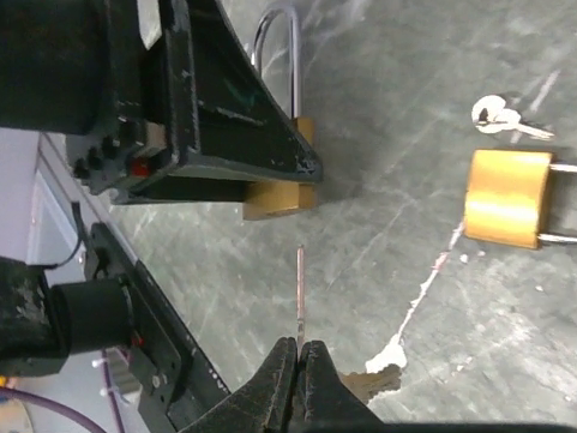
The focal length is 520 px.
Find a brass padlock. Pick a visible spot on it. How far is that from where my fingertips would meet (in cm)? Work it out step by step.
Where the fingertips would meet: at (303, 351), depth ~ 14.9 cm
Brass padlock: at (506, 185), depth ~ 20.0 cm
Forward = object depth - fingertip depth = 20.0 - 14.9 = 5.1 cm
Right of the fingertips ~ 7.6 cm
Down from the fingertips ~ -5.7 cm
Total distance = sqrt(forward**2 + right**2 + down**2) = sqrt(5.1**2 + 7.6**2 + (-5.7)**2) = 10.8 cm
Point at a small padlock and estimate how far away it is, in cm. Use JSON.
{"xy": [277, 198], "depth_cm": 27.0}
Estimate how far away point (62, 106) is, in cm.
19.6
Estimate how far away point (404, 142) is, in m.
0.25
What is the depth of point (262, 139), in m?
0.23
